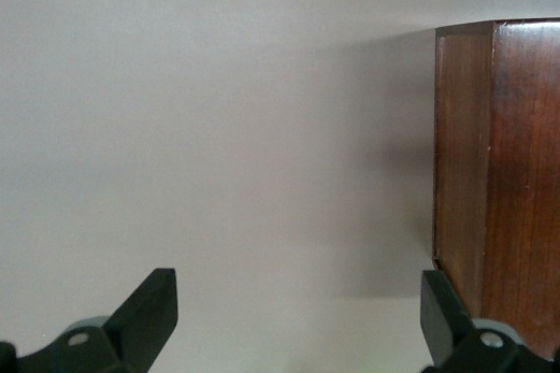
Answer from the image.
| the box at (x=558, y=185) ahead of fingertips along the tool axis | 9 inches |
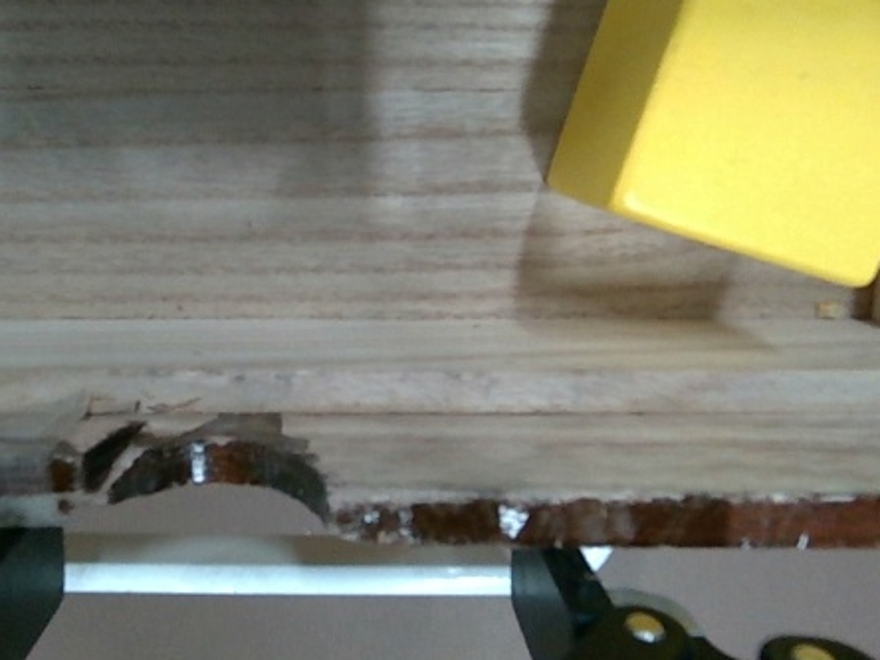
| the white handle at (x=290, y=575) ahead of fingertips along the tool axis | 2 inches |
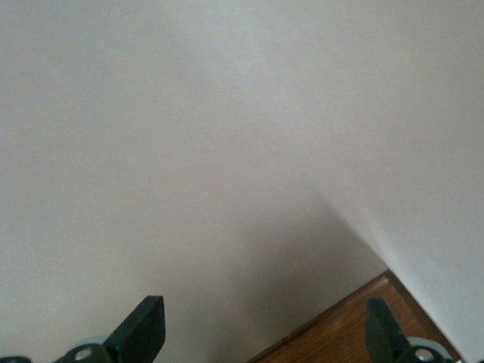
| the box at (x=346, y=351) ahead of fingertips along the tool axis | 8 inches |
